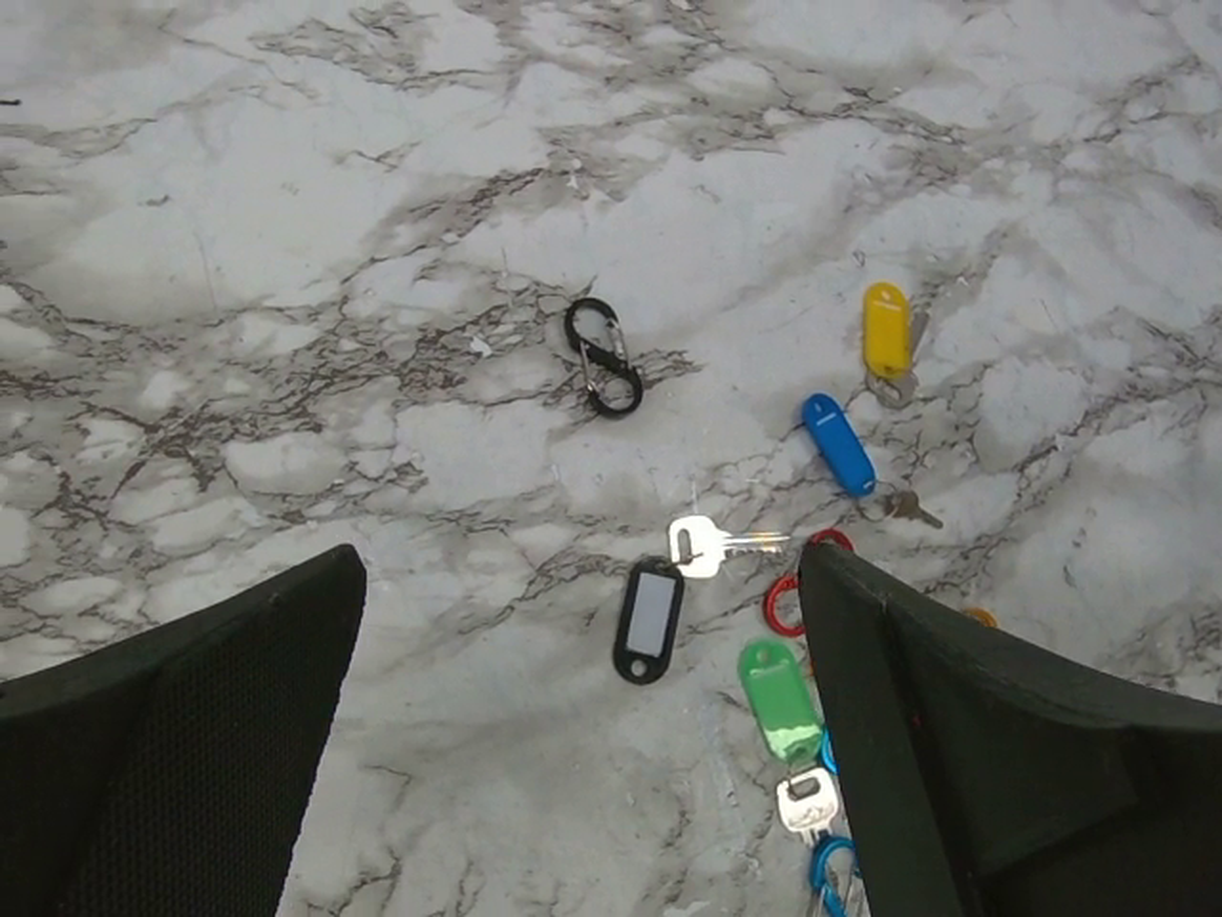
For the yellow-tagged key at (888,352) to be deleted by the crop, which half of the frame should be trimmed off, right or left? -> Right
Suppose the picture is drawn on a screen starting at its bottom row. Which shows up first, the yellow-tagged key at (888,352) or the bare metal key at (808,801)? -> The bare metal key
